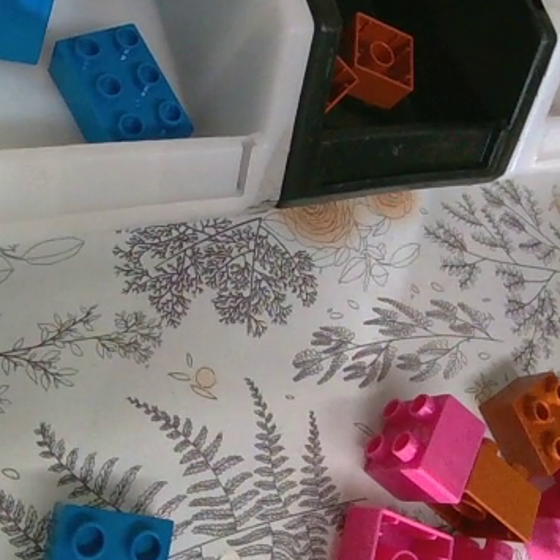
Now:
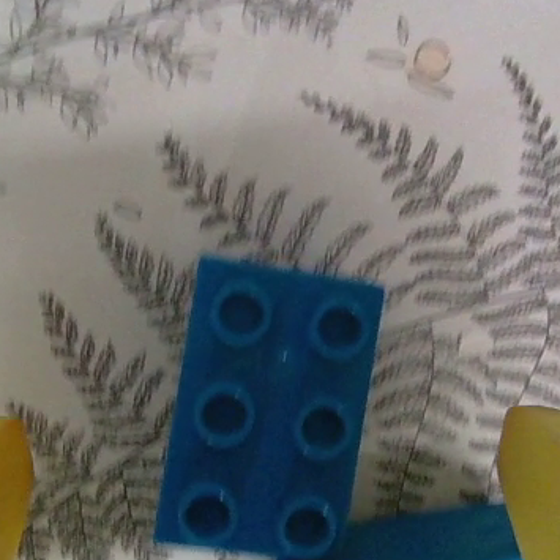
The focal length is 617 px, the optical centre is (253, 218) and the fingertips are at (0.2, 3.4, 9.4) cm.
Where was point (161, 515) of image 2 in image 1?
out of view
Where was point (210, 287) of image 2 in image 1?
[70, 525]
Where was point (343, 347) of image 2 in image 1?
out of view
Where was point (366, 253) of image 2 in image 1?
[163, 499]
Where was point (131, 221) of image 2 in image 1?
[12, 481]
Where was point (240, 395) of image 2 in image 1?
out of view
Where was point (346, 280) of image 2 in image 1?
[150, 517]
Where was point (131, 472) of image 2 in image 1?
out of view
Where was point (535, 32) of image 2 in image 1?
[263, 362]
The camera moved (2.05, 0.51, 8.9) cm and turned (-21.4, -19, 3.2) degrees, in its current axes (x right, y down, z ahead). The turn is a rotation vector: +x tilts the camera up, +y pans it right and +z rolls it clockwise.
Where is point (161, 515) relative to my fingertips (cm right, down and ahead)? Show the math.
Match in image 1: out of view, so can't triangulate
Depth by eye: about 9.9 cm
Right of the camera = (x - centre x) * depth / focal length = (161 - 253) * 9.9 / 617 = -1.5 cm
Down from the camera = (y - centre y) * depth / focal length = (515 - 218) * 9.9 / 617 = 4.8 cm
Offset = (right, down, depth) - fingertips = (-1.5, 4.8, 9.9) - (0.2, 3.4, 9.4) = (-1.7, 1.4, 0.5) cm
If I closed now, would that point be between the fingertips? maybe
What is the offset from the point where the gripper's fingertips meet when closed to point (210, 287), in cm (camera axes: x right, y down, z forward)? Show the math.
Match in image 1: (70, 525)
Lens distortion: small
Without the rotation = (70, 525) rotated by (21.4, 19, -3.2) degrees = (298, 268)
Parallax in x = 298 - 210 = 88 px
Pixels from centre = 298 - 253 = 45 px
Depth = (focal length * move right - pixels from centre * move ahead) / parallax = (617 * 2.05 - 45 * 8.9) / 88 = (1264.85 - 400.5) / 88 = 864.35 / 88 = 9.8 cm
Right of the camera = (x - centre x) * depth / focal length = (210 - 253) * 9.8 / 617 = -0.7 cm
Down from the camera = (y - centre y) * depth / focal length = (287 - 218) * 9.8 / 617 = 1.1 cm
Offset = (right, down, depth) - fingertips = (-0.7, 1.1, 9.8) - (0.2, 3.4, 9.4) = (-0.9, -2.3, 0.4) cm
If I closed now, would that point be between the fingertips? no
